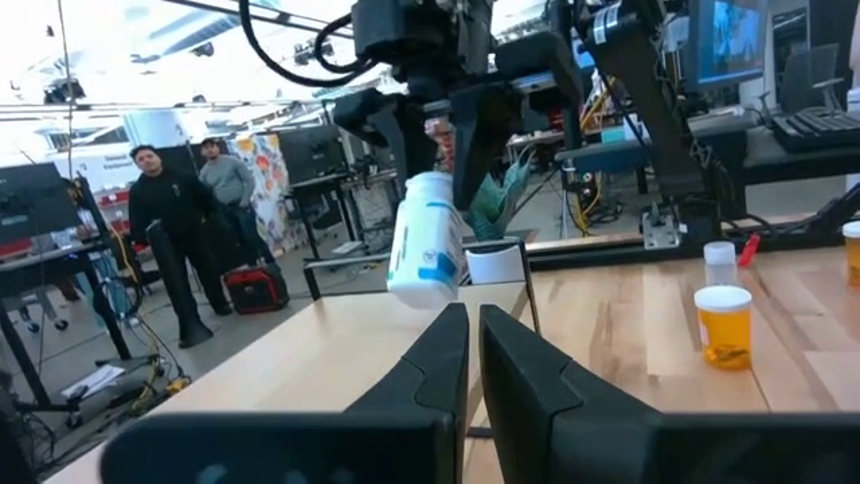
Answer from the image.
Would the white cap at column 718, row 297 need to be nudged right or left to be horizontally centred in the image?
Left
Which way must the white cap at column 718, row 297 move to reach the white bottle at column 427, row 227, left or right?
Left
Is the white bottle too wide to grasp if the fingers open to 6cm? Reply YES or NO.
NO
